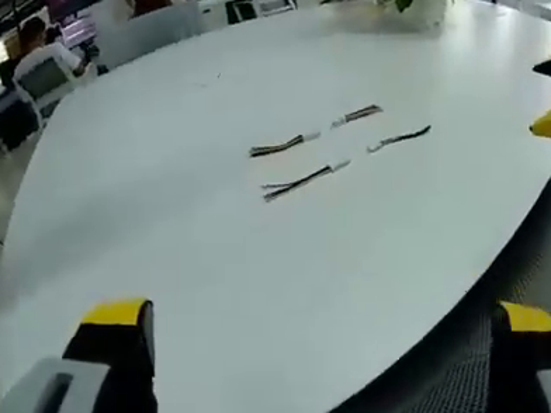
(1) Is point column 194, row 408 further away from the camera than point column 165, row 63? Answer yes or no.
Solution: no
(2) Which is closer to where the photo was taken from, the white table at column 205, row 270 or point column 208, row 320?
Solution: point column 208, row 320
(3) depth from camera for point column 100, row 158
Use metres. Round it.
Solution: 0.44 metres
